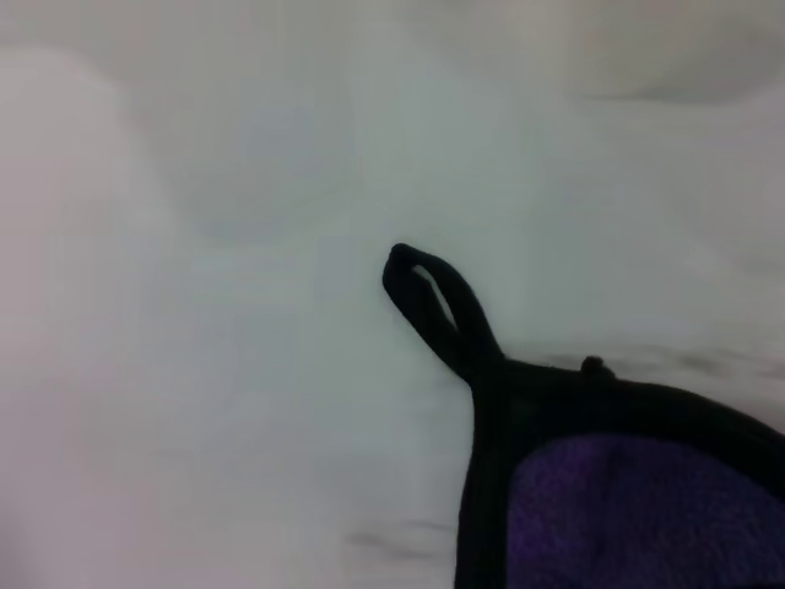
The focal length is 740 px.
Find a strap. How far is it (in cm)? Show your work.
Location: (464, 344)
Endpoints: (392, 248), (487, 362)
Size in pixels = sqrt((487 - 392)**2 + (362 - 248)**2) = 148 px
True size ~ 5.4 cm
Depth = focal length * true size / size in pixels = 740 * 5.4 / 148 = 27.0 cm
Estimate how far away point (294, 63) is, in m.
0.280
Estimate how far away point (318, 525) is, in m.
0.289
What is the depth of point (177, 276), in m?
0.297
